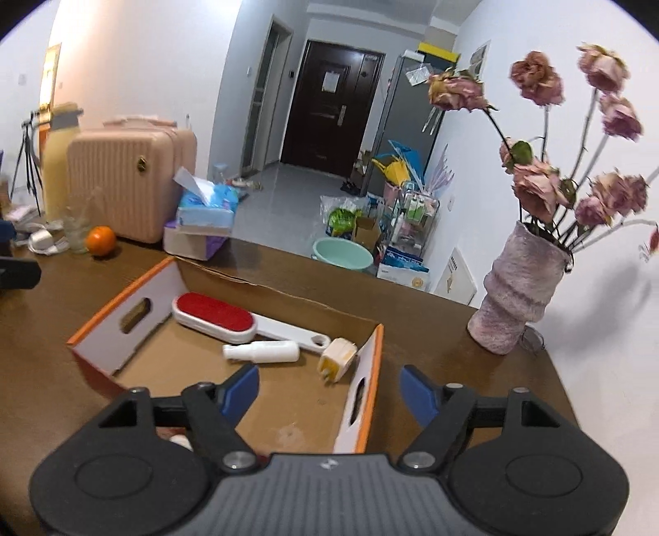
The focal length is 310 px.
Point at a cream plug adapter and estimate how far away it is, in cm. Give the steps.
Position in the image: (337, 357)
Endpoints: (323, 378), (350, 341)
Span in the image = sqrt((350 - 323)^2 + (378 - 341)^2) = 46 px
Actual span: about 6.0 cm
Depth = focal length * actual span / span in the image = 310 * 6.0 / 46 = 40.4 cm
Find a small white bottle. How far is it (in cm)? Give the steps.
Position in the image: (263, 351)
Endpoints: (223, 353), (300, 351)
Span in the image = sqrt((300 - 223)^2 + (353 - 351)^2) = 77 px
Actual span: about 10.1 cm
Depth = focal length * actual span / span in the image = 310 * 10.1 / 77 = 40.7 cm
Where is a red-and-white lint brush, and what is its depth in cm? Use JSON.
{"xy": [214, 316], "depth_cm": 40.4}
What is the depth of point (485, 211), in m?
1.210
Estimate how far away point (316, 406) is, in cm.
35.9
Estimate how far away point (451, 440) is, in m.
0.065
